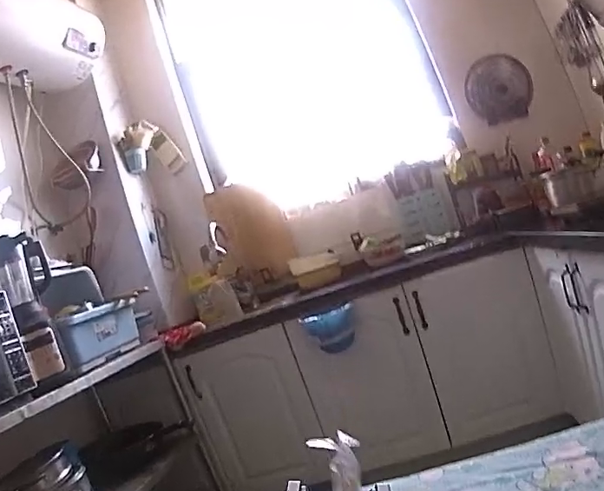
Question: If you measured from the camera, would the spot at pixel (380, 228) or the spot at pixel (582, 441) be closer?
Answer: Closer: the spot at pixel (582, 441)

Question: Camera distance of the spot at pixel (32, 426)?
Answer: Looks like 4.9 ft.

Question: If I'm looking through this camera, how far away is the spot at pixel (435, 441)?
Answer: Maybe 5.4 ft.

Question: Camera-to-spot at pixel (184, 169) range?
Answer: 7.9 ft.

